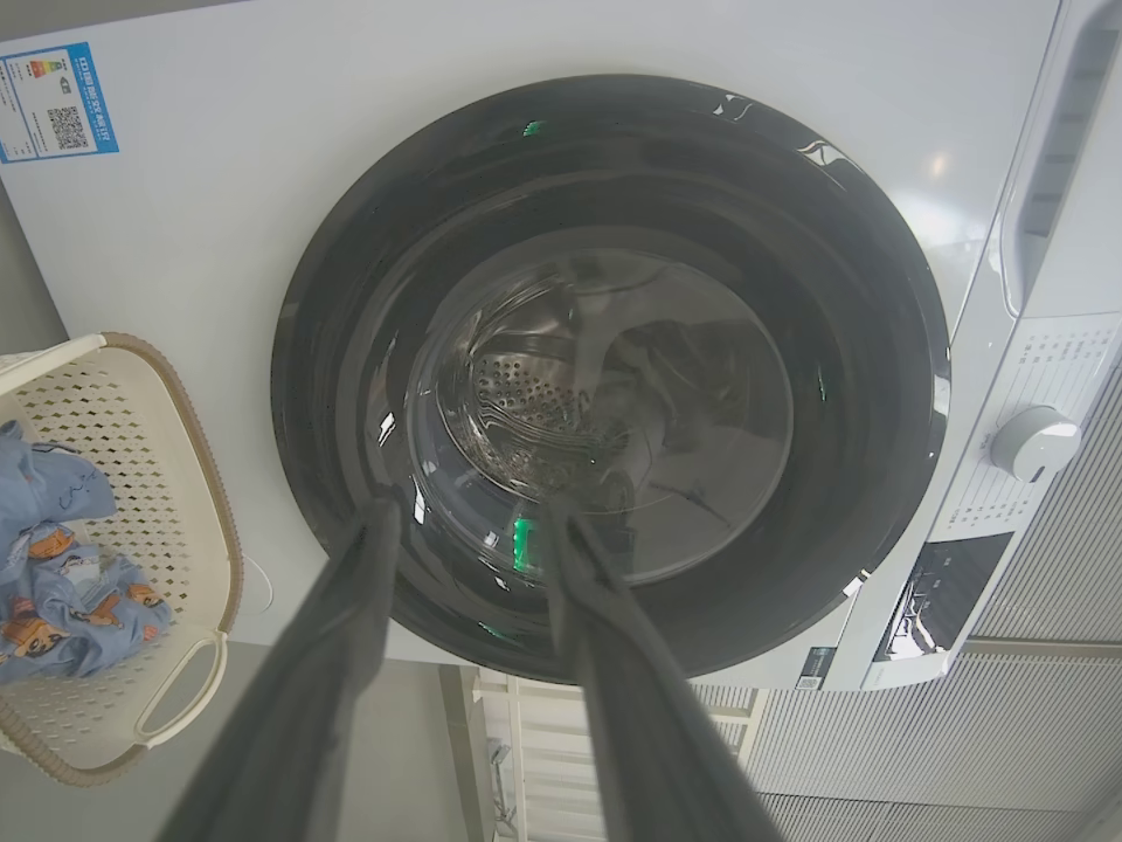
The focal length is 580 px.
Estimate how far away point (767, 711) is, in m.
2.07
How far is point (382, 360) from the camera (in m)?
0.43
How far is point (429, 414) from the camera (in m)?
0.51
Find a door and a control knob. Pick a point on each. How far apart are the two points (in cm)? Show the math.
Door: pixel (344, 292), depth ≈ 39.0 cm
Control knob: pixel (1032, 441), depth ≈ 39.9 cm
Gap across the image ≈ 50.0 cm
Depth gap = 39.9 - 39.0 = 0.9 cm
Distance = √(gap across the image² + depth gap²) = √(50.0² + 0.9²) = 50.0 cm
